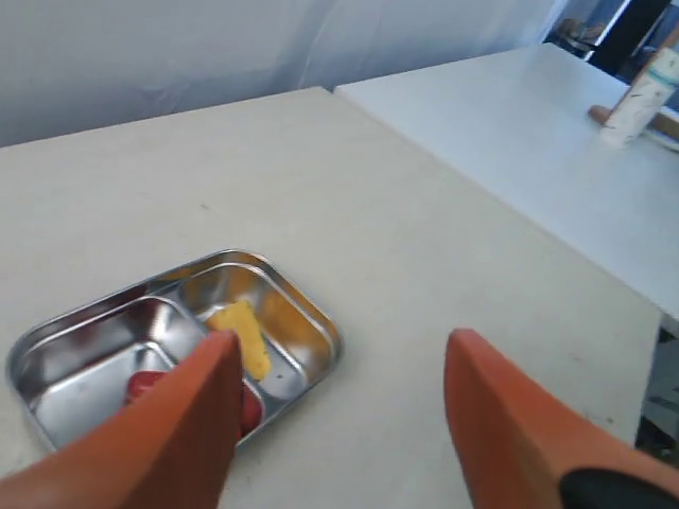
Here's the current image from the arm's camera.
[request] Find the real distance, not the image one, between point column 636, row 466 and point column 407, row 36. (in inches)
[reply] approximately 51.5 in
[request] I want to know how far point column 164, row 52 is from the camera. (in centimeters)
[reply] approximately 74.3 cm
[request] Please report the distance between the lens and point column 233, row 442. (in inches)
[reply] approximately 4.4 in
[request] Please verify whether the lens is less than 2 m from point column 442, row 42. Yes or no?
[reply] yes
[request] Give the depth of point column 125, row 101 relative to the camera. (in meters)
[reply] approximately 0.737 m
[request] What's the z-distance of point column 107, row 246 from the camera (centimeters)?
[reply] approximately 51.5 cm
